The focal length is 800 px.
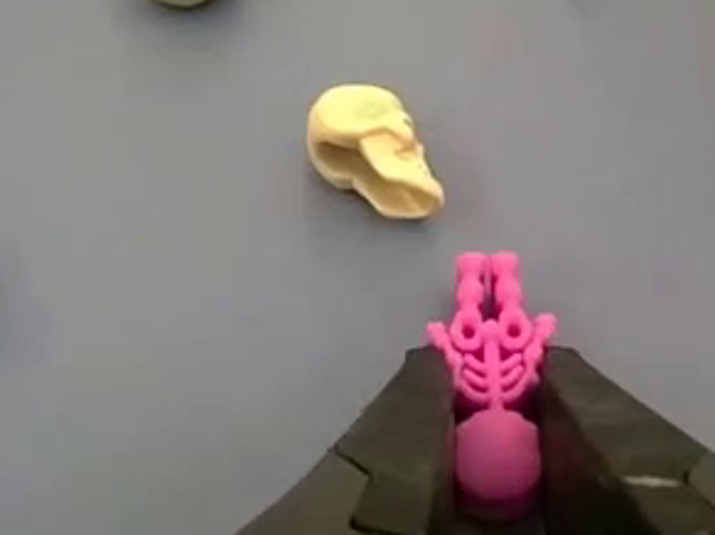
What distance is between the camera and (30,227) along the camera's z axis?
0.127 metres

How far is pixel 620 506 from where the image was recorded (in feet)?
0.233

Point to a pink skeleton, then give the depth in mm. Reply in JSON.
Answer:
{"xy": [495, 376], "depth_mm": 102}

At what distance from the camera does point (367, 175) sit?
121 mm

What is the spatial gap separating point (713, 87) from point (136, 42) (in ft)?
0.335

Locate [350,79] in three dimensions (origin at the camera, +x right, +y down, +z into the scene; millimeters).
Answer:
(-1, -32, 139)

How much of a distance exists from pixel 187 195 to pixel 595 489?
0.079m

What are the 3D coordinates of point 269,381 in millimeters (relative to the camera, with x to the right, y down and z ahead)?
(-12, 16, 113)

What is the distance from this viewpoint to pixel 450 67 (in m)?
0.139

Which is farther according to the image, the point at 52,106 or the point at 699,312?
the point at 52,106

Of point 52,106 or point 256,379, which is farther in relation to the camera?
point 52,106

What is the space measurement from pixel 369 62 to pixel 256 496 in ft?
0.251

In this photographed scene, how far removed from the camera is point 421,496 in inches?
2.59

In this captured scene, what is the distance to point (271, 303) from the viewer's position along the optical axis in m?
0.119

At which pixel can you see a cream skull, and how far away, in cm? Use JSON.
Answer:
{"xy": [374, 153], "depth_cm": 11.7}

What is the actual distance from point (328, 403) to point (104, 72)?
73 millimetres

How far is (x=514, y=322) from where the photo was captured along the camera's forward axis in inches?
4.21

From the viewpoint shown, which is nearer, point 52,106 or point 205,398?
point 205,398

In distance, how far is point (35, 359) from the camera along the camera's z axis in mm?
116
